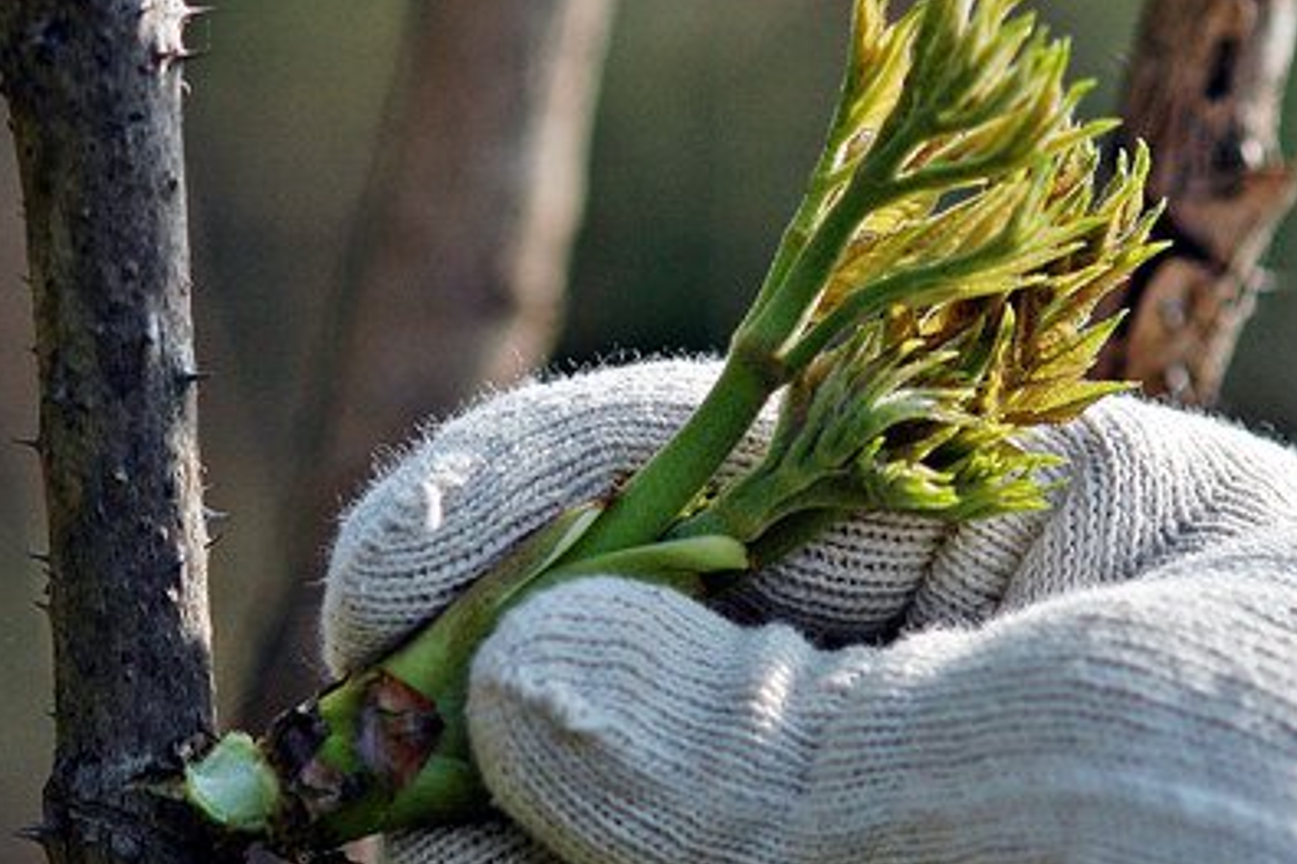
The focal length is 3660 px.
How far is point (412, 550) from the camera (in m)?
0.428
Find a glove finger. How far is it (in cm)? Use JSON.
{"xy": [743, 763], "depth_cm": 40.8}
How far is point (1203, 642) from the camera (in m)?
0.406
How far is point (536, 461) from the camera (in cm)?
43.6
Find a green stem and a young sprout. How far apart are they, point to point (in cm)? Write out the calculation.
Green stem: at (687, 458), depth ≈ 42.4 cm
Young sprout: at (845, 353), depth ≈ 42.4 cm
Difference in the image plane ≈ 2.2 cm
Depth difference = 42.4 − 42.4 = 0.0 cm
Straight-line distance = √(difference in the image plane² + depth difference²) = √(2.2² + 0.0²) = 2.2 cm
